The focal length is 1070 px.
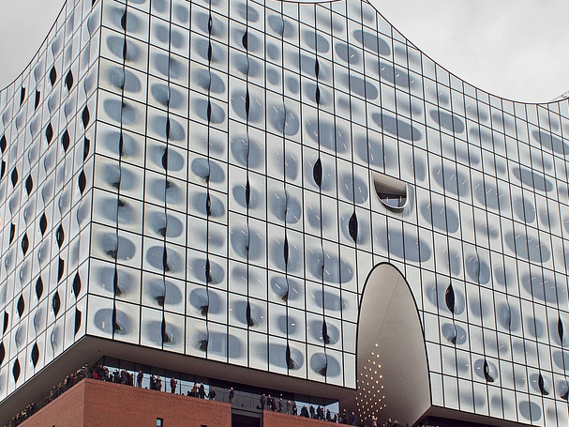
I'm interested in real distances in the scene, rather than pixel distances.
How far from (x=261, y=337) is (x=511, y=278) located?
14797 mm

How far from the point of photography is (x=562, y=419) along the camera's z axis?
154 ft

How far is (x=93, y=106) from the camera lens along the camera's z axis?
39.0 meters

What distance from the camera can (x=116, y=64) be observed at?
39865mm

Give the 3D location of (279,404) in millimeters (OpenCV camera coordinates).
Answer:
(-172, 6836, 38200)

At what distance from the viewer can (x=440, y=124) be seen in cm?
4947

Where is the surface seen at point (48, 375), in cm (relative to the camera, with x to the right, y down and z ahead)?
(-844, 581, 3867)

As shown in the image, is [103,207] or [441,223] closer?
[103,207]

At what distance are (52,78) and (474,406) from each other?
2177 cm

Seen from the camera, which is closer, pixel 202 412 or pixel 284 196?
pixel 202 412

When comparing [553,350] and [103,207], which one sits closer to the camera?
[103,207]

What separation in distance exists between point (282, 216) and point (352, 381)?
22.6ft

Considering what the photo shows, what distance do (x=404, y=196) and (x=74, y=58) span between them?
1492 cm

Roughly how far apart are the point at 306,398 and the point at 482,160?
15.7 meters

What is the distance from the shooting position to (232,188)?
40684 mm

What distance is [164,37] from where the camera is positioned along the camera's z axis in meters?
41.6

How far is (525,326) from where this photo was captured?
1882 inches

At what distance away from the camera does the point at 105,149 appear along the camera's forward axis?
125 ft

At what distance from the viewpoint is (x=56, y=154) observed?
41.4 m

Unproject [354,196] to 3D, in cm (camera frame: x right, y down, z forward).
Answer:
(290, -70, 4434)

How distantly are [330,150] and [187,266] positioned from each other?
9432mm
